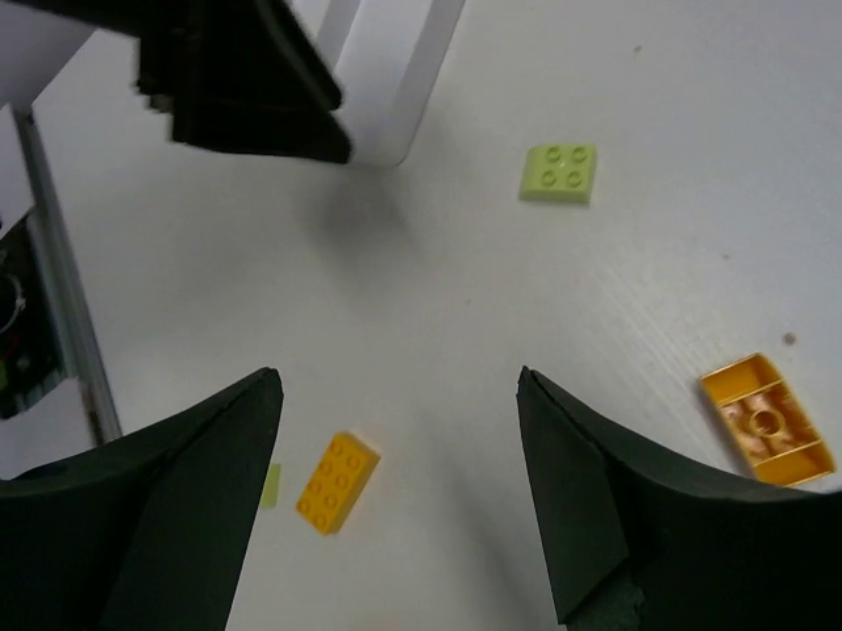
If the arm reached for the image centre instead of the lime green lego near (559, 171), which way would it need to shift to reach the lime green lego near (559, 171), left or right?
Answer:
right
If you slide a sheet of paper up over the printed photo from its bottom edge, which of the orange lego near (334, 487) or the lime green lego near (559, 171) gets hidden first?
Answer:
the orange lego
